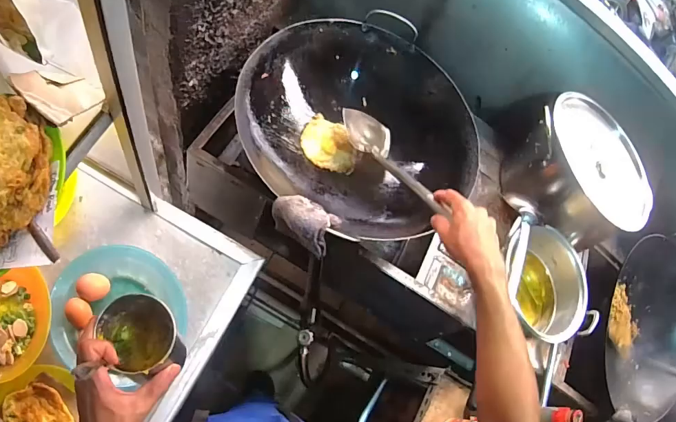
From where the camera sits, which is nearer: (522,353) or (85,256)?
(522,353)

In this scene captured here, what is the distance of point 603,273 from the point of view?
3.193ft

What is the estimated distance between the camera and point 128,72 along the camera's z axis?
351mm

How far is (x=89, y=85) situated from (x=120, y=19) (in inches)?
5.97

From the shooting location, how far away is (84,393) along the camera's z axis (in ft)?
1.104

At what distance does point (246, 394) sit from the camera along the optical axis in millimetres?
1319

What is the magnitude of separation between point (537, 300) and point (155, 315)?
0.731 m

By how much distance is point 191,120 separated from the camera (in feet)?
2.490

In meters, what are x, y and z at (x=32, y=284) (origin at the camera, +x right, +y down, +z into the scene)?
(-0.470, 0.109, 0.526)

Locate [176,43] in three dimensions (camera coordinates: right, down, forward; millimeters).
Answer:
(-227, -254, 562)

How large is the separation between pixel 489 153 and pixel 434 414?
600mm

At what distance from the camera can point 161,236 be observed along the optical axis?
0.650 meters

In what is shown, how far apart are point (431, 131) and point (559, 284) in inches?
16.12

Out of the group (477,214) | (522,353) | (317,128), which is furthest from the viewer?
(317,128)

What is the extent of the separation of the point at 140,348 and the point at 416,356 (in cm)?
102.6

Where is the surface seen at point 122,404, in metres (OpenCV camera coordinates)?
(-0.209, 0.193, 0.350)

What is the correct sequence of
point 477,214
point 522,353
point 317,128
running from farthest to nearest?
point 317,128, point 477,214, point 522,353

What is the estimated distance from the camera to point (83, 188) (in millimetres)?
628

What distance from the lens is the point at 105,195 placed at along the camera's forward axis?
24.99 inches

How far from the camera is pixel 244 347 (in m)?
1.321

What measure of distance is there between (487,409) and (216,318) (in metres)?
0.428
